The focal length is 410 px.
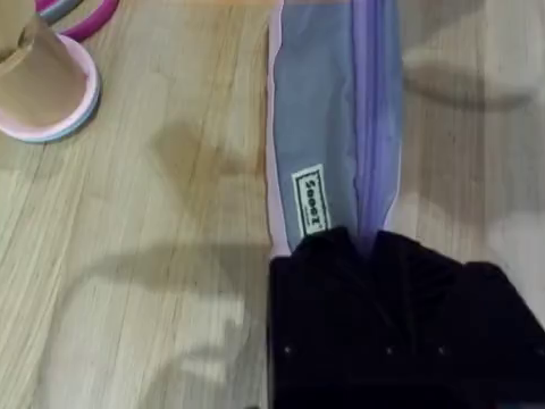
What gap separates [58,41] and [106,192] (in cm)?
9.8

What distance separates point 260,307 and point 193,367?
0.055 m

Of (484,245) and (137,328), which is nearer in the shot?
(137,328)

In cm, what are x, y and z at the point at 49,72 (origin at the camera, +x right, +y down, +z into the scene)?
(-13.3, -7.9, 24.3)

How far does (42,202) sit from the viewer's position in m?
0.274

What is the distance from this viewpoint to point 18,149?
11.14 inches

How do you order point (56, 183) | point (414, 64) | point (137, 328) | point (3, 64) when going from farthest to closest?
point (414, 64) > point (56, 183) > point (137, 328) > point (3, 64)

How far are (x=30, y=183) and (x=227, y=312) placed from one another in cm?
16.1

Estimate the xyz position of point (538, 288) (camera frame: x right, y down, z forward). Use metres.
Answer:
(0.173, 0.054, 0.274)

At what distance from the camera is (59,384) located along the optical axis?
0.247 m

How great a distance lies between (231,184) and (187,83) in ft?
0.273

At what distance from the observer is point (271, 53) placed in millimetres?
302

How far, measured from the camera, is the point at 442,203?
0.286 meters

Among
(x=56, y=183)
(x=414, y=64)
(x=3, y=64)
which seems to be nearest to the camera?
(x=3, y=64)

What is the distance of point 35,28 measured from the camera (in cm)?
22.7

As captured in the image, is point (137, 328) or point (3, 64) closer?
point (3, 64)

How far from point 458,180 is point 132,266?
0.228m

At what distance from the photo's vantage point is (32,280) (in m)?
0.262

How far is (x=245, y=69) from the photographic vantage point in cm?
30.5

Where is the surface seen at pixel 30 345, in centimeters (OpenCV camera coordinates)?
(-15.2, 8.8, 25.2)

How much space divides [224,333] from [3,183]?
0.182 meters

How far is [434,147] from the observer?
0.296 meters
